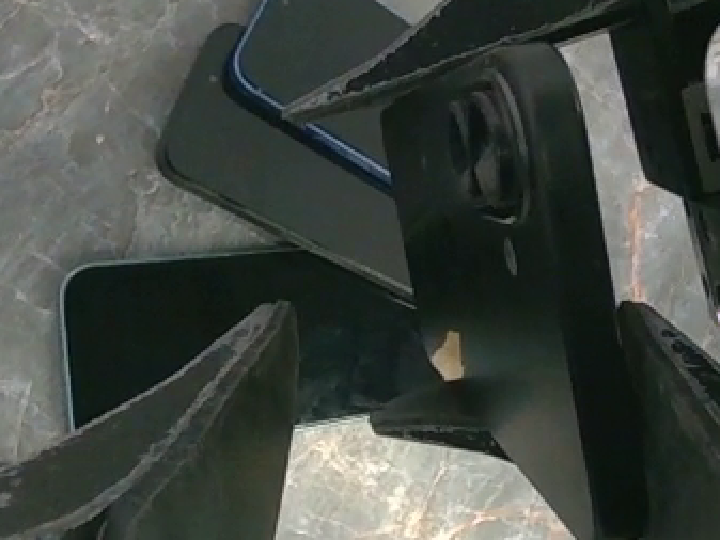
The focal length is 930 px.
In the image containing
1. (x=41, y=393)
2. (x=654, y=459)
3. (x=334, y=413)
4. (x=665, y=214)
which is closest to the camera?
(x=654, y=459)

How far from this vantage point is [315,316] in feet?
1.23

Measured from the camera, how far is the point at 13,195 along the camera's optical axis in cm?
34.0

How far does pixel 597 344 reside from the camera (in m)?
0.13

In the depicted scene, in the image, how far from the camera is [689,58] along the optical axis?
0.17 m

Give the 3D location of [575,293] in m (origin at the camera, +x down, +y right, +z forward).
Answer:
(0.003, 0.030, 0.126)

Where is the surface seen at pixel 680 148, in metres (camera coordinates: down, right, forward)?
(-0.024, 0.063, 0.173)

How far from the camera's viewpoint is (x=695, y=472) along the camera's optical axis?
9.6 cm

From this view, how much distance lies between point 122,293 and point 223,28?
10.9 cm

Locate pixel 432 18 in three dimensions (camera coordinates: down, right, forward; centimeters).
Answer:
(-4.9, 1.4, 17.6)

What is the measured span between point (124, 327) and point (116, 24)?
11.4 centimetres

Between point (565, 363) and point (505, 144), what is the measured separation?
3.3 centimetres

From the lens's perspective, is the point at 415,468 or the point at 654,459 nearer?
the point at 654,459

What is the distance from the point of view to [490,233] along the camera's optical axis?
0.15 metres

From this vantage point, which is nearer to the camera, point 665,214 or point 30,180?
point 30,180

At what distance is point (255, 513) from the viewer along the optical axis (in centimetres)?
12.2

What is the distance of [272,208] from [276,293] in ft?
0.11

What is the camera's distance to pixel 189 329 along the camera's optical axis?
355mm

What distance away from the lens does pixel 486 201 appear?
5.70 inches

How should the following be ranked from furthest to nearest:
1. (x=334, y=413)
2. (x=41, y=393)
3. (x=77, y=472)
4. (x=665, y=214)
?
1. (x=665, y=214)
2. (x=334, y=413)
3. (x=41, y=393)
4. (x=77, y=472)

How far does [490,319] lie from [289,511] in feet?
0.77

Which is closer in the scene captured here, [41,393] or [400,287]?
[41,393]

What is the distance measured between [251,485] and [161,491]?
34 mm
